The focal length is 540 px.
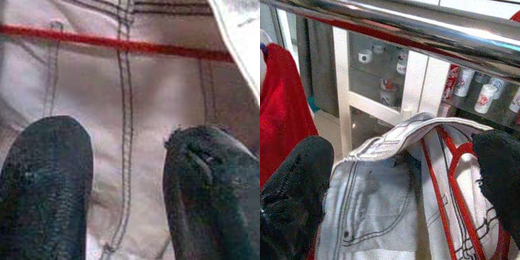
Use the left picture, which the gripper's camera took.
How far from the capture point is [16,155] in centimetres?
8.6

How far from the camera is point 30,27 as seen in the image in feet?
1.16

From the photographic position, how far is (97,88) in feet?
1.20

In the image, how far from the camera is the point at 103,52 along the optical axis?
1.139 ft

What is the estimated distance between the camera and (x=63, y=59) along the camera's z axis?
14.27 inches

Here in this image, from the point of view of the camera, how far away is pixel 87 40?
0.35m

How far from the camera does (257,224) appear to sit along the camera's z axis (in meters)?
0.07

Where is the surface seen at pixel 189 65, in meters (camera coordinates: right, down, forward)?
(0.036, -0.039, 0.328)

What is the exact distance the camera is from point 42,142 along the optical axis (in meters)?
0.09

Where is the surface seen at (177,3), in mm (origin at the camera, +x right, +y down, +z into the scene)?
(27, -73, 309)

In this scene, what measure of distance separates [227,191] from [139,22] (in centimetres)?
26.1

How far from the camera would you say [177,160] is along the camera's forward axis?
9.0 centimetres

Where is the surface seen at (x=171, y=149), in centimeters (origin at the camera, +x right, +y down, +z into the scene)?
(0.7, 0.3, 9.6)
